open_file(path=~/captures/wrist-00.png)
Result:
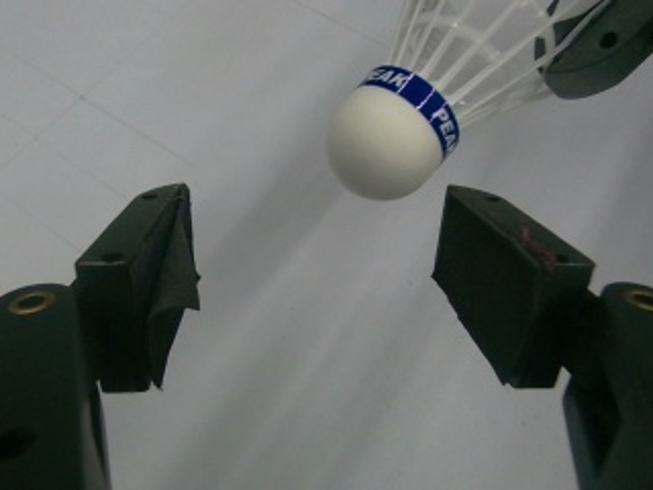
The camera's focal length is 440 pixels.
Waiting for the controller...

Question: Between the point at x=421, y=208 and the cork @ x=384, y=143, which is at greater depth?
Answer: The point at x=421, y=208

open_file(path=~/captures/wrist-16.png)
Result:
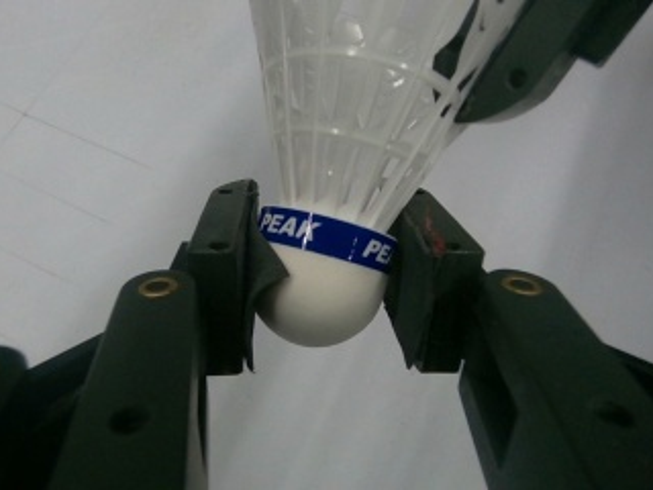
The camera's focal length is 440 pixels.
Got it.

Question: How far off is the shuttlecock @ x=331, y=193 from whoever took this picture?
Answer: 8.4 cm

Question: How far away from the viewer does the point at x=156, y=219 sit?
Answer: 18.4 cm

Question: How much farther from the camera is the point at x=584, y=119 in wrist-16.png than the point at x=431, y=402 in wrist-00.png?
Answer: 4.1 cm

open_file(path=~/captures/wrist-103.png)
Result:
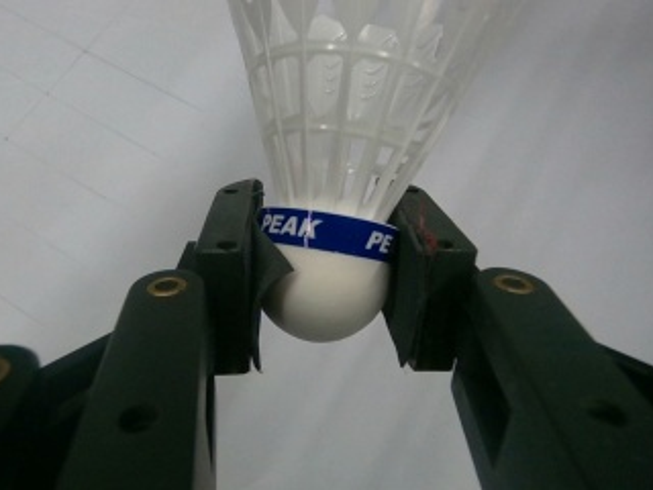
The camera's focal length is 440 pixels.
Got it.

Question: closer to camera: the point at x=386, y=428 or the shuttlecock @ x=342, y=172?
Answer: The shuttlecock @ x=342, y=172

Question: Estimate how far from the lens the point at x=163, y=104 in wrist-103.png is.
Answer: 20.7 cm

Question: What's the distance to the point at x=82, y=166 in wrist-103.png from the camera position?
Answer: 19.5 cm

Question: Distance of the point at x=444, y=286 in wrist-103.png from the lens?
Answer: 8.2 cm

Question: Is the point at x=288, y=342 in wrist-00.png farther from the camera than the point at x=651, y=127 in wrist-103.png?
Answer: Nope

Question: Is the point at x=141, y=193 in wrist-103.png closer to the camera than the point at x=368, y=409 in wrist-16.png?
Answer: Nope

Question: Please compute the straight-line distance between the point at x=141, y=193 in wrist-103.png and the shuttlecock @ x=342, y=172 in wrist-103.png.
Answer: 13.6 cm

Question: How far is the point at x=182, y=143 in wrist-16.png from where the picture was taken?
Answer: 19.7 cm

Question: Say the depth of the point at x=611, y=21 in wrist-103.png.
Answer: 23.7 cm

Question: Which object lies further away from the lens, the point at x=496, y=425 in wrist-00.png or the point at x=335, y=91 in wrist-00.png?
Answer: The point at x=335, y=91 in wrist-00.png

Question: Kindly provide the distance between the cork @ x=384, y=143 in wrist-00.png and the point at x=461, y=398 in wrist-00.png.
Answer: 11.9 cm

